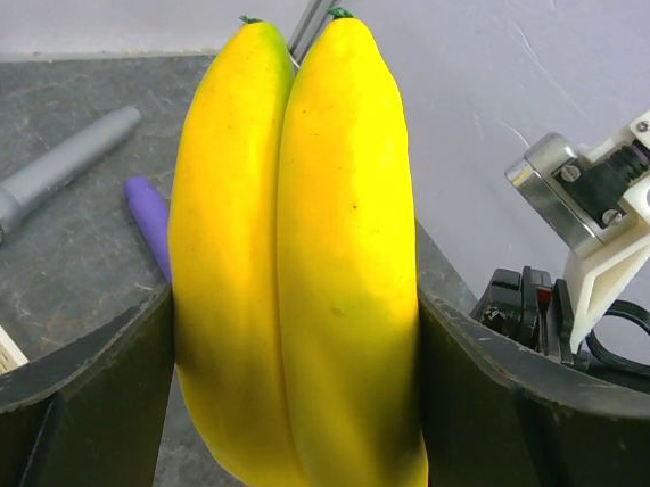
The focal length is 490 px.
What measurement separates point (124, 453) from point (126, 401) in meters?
0.01

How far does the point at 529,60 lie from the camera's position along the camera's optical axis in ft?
1.90

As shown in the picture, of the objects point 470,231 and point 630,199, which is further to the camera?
point 470,231

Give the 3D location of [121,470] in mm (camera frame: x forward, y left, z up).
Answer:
(97, 41, -46)

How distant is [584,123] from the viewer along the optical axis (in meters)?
0.56

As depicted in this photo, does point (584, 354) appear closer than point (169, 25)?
Yes

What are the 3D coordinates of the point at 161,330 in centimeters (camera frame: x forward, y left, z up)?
(12.4, 4.2, -2.2)

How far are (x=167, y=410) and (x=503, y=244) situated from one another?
47.0 centimetres

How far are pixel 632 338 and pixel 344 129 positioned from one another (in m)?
0.60

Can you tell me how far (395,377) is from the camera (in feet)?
0.39

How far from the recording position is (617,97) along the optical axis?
531 millimetres

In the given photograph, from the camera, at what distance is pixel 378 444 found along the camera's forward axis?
11.8 cm

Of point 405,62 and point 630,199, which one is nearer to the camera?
point 630,199

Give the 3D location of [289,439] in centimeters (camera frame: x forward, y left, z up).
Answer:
(12.9, 0.9, -5.1)

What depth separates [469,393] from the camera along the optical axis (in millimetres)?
98

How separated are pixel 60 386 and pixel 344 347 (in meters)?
0.06

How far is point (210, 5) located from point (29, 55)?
0.23 metres

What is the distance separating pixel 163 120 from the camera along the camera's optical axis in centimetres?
56.1

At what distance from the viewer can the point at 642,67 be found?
1.669 ft

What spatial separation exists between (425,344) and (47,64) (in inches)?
22.13

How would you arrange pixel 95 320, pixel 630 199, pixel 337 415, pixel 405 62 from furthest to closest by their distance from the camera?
pixel 405 62 → pixel 95 320 → pixel 630 199 → pixel 337 415

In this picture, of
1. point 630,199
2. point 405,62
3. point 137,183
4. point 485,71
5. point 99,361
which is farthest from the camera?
point 405,62

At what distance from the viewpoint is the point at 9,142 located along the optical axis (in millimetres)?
448
